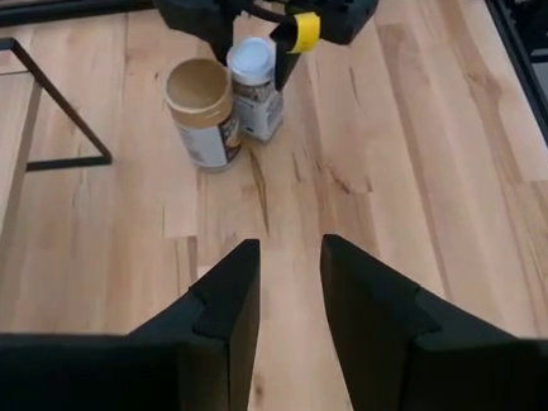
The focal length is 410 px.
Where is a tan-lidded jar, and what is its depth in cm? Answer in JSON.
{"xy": [199, 103], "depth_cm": 33.9}
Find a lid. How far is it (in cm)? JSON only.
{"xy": [249, 58], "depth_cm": 35.6}
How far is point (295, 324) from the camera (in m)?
0.363
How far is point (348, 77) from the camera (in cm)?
47.5
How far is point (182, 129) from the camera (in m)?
0.362
